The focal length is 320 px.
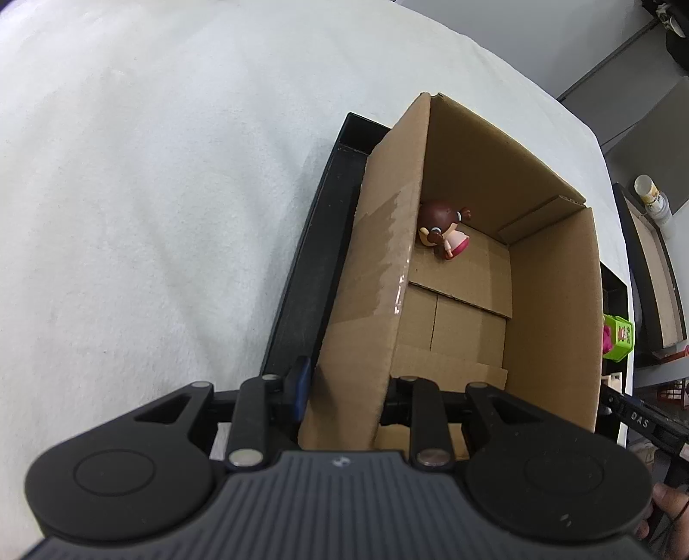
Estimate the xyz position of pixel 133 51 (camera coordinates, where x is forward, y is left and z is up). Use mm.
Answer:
(205, 210, 242)

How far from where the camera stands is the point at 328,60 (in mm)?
270

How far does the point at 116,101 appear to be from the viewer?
18.8 cm

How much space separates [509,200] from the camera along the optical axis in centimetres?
19.6

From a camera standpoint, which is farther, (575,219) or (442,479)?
(575,219)

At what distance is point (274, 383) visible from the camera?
0.337 ft

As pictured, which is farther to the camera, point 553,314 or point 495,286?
point 495,286

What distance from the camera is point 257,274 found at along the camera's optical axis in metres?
0.192

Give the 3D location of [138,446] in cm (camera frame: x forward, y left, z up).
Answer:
(5.6, 4.5, -3.5)

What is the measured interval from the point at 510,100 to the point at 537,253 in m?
0.310

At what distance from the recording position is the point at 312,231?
207 millimetres

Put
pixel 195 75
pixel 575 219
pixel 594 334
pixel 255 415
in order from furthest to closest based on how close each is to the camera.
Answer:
1. pixel 195 75
2. pixel 575 219
3. pixel 594 334
4. pixel 255 415

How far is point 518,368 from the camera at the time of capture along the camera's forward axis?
0.204 metres

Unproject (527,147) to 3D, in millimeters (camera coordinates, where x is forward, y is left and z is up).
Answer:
(337, -245, 187)

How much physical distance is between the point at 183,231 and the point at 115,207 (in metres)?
0.057

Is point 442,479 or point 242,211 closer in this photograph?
point 442,479

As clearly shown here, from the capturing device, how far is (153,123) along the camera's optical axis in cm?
19.5

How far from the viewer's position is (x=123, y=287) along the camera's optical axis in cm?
16.4

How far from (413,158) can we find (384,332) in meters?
0.075

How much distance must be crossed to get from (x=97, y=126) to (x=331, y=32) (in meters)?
0.276

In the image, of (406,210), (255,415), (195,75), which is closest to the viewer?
(255,415)

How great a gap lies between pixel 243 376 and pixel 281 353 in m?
0.027

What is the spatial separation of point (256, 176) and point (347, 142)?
0.078m
